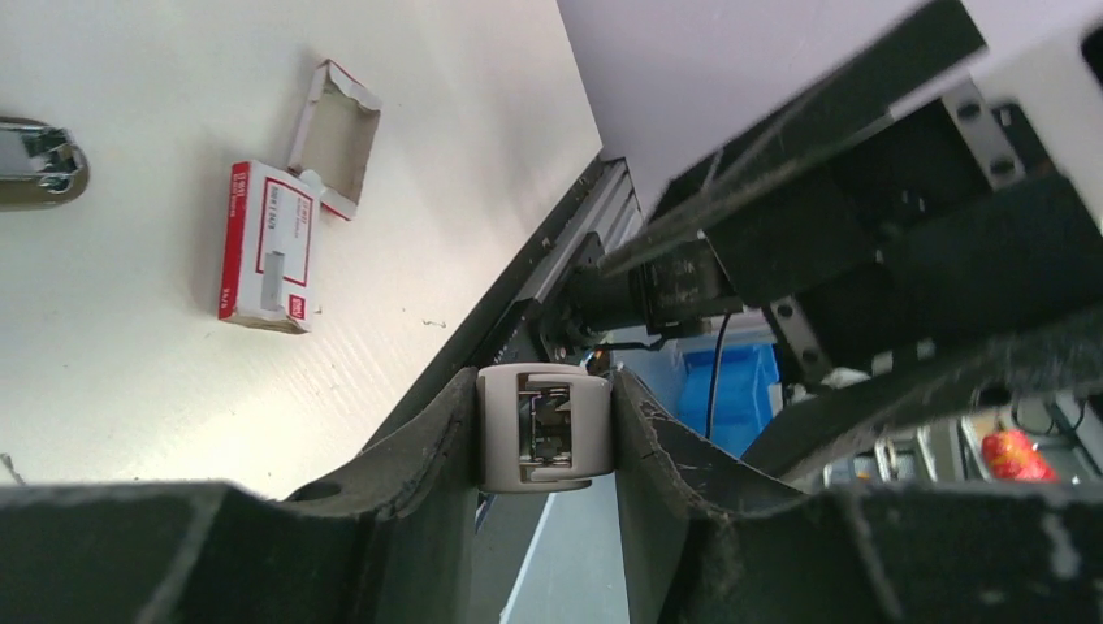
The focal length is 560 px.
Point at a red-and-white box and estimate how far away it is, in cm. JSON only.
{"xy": [265, 299], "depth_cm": 22.7}
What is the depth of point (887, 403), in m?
0.16
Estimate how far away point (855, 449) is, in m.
0.15
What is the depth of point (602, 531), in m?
0.52
